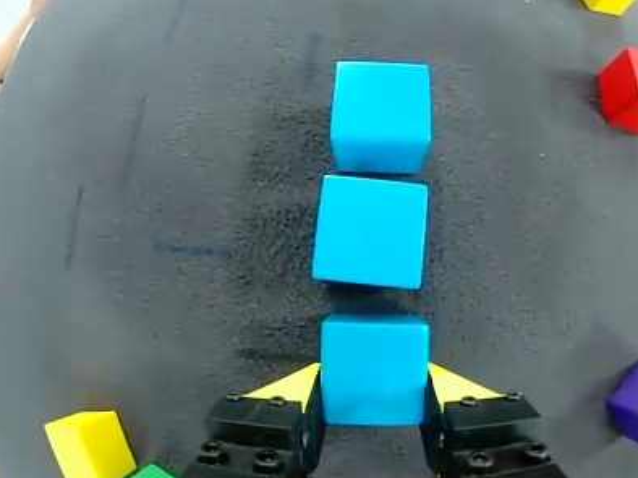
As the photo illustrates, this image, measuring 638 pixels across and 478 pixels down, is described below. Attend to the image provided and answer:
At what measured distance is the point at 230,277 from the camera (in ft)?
0.416

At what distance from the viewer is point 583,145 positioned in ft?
0.377

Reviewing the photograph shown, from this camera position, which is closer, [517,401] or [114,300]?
[517,401]

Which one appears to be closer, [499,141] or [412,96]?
[412,96]

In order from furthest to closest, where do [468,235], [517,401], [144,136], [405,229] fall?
[144,136], [468,235], [405,229], [517,401]

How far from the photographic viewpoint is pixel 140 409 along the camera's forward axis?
12.5cm

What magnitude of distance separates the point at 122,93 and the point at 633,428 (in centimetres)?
29.5

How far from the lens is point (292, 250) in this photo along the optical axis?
0.125m

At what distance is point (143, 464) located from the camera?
0.398 ft

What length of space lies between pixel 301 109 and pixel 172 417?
14.0 centimetres

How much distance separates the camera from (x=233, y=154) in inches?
5.26

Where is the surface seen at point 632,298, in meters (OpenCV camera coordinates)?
(0.138, 0.028, 0.102)

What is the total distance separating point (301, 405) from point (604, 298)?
0.128 meters

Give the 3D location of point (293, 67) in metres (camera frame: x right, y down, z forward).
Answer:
(-0.013, -0.075, 0.136)

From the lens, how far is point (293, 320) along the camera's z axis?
0.122 meters

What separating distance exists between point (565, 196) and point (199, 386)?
0.169 metres

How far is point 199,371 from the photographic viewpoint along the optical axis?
124mm

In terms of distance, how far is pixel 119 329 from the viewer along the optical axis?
0.428 feet

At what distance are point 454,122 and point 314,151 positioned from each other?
0.188 ft

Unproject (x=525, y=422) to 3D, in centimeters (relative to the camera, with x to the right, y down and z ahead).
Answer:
(4.5, 4.2, 5.8)

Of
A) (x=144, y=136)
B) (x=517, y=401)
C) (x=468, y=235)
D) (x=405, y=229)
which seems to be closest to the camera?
(x=517, y=401)

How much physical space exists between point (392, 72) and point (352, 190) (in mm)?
43

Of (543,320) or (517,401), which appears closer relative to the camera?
(517,401)
